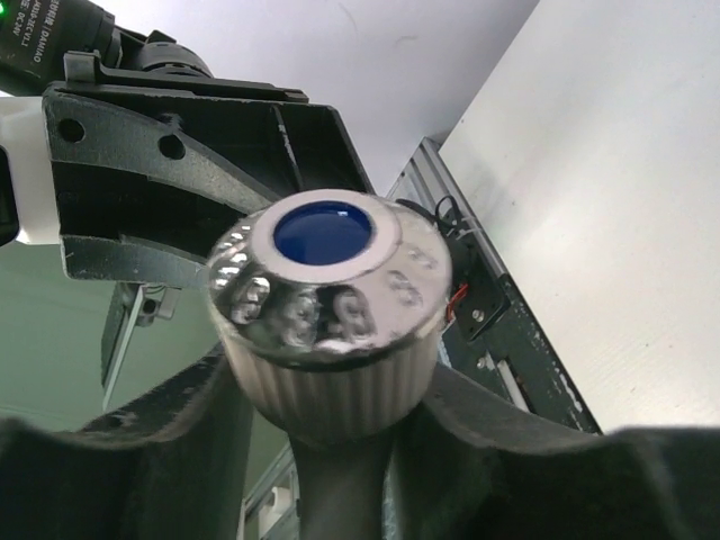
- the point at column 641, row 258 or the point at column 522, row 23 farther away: the point at column 522, row 23
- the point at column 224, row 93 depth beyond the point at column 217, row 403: 9 centimeters
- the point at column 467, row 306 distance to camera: 59 centimeters
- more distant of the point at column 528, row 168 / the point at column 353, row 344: the point at column 528, row 168
